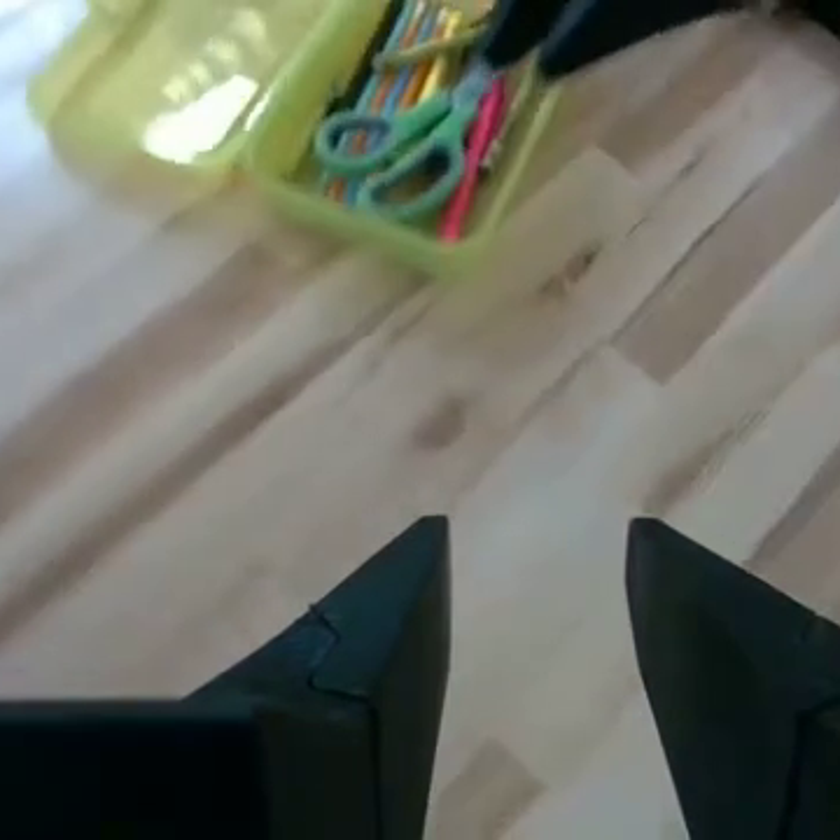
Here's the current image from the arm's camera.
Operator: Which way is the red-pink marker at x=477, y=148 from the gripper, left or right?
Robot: left
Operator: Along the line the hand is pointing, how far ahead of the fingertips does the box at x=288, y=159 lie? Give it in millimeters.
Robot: 359
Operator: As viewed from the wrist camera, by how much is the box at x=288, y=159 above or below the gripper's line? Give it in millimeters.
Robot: up: 52
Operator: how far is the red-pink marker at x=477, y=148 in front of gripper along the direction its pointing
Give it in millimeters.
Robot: 368
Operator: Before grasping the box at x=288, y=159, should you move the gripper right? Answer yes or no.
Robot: No.
